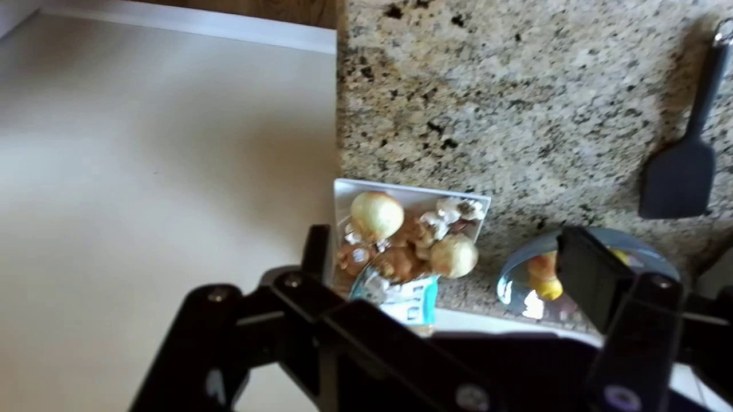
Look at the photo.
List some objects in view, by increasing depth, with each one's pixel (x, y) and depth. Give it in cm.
black spatula: [678, 179]; 64.4 cm
onion: [376, 216]; 72.4 cm
white square bowl: [419, 199]; 76.6 cm
garlic bulb: [438, 228]; 78.1 cm
garlic bulb: [453, 256]; 78.4 cm
blue and white package: [412, 303]; 84.2 cm
garlic bulb: [351, 237]; 84.4 cm

